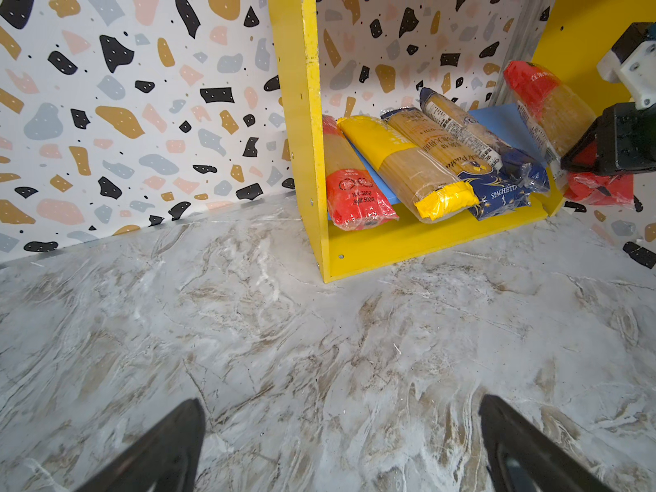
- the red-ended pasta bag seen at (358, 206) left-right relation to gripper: right
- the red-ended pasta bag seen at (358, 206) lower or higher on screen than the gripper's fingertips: higher
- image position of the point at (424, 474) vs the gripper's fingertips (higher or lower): lower
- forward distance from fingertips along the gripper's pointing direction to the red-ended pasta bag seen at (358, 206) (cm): 25
